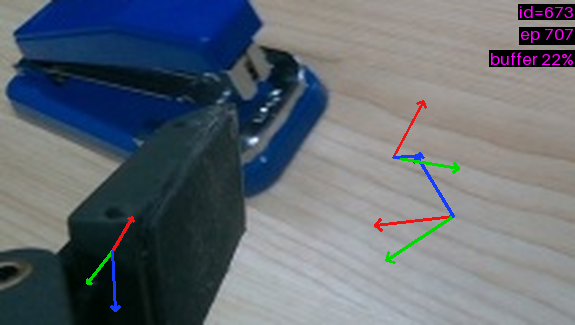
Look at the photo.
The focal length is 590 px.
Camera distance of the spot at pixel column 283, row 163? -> The depth is 0.205 m.
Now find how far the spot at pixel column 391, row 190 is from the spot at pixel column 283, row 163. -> They're about 0.039 m apart.
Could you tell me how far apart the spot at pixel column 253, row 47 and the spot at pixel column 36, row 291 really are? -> It's about 0.130 m.
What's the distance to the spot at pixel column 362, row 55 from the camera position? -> Looks like 0.231 m.
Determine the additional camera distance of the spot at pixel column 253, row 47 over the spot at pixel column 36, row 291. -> About 0.119 m further away.
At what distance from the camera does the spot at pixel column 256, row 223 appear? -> Estimated at 0.198 m.
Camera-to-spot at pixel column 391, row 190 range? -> About 0.188 m.
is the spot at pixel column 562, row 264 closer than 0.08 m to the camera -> No
